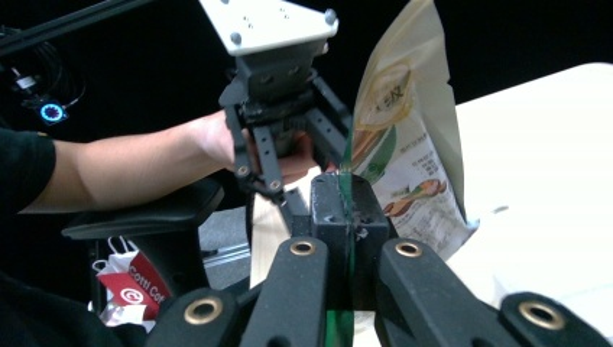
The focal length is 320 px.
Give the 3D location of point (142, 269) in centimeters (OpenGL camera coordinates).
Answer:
(-57.5, -33.8, -109.9)

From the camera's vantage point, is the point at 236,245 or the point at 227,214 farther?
the point at 227,214

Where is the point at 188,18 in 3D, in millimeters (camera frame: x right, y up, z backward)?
(-352, 466, -937)

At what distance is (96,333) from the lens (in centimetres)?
31.8

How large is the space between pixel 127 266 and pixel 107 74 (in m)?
0.642

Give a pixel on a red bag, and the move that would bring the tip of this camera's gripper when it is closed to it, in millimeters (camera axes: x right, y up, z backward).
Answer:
(135, 284), offset (-600, -377, -968)

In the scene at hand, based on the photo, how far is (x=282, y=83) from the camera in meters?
0.216

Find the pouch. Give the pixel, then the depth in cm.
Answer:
(408, 138), 14.6 cm

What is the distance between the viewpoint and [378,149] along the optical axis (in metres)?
0.134

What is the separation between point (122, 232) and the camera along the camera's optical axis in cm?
40.6

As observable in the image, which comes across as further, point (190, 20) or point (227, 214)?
point (227, 214)

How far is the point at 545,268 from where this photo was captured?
0.256 metres

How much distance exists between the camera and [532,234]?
284 mm

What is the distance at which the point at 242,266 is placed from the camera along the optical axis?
1.319 m

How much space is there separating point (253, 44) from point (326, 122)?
69 mm

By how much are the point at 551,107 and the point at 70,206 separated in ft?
2.163

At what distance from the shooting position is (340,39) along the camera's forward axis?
95.4 centimetres

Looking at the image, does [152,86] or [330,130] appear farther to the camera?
[152,86]

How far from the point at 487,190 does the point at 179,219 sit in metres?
0.355
